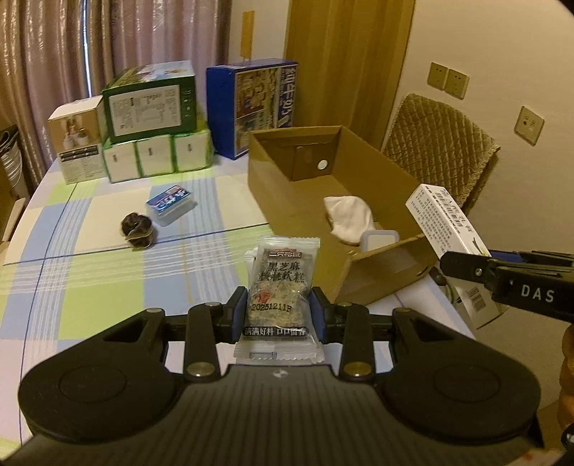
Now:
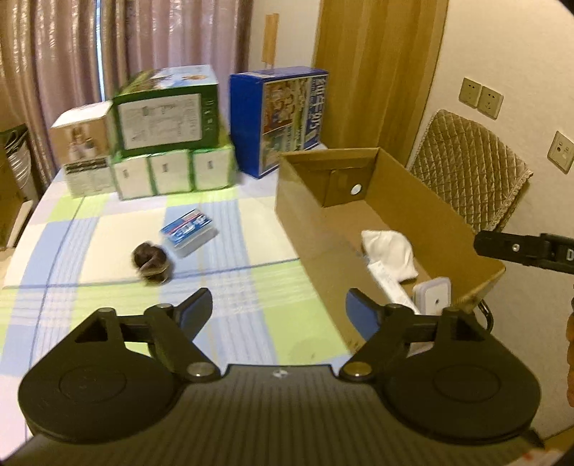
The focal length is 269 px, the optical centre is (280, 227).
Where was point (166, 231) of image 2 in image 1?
[151, 203]
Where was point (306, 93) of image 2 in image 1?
[276, 82]
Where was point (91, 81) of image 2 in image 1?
[78, 80]
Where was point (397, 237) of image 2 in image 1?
[358, 201]
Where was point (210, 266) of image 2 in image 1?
[190, 231]
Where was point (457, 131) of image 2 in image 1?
[426, 112]
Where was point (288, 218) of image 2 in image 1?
[258, 188]
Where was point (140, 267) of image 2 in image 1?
[127, 234]
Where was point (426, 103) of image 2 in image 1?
[396, 88]
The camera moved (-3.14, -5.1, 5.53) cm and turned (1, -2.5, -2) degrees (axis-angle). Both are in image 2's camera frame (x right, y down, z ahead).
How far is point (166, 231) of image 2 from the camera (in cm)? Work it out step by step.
In image 1: (151, 203)
Lens distortion: too large to triangulate
Estimated depth ~ 41.3 cm
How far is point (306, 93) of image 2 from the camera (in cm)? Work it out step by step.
In image 1: (276, 82)
Lens distortion: too large to triangulate
Estimated depth ~ 59.6 cm
